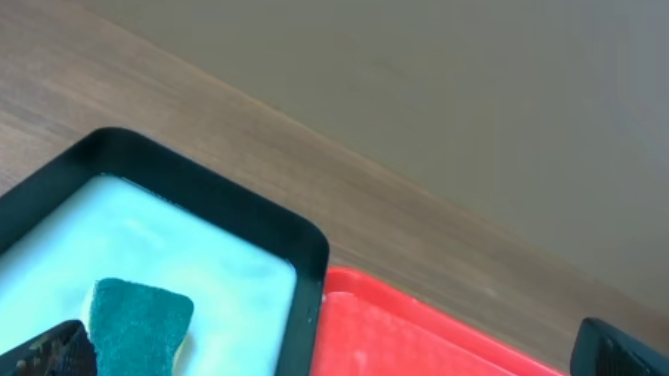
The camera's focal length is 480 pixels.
forward gripper travel left to the wet small tray seen at [121, 213] (centimeters): 21.7
required lateral move for the wet small tray seen at [121, 213]: left
lateral correction for the green sponge: left
the green sponge forward offset from the gripper tips along the tool axis (centimeters): 11.7
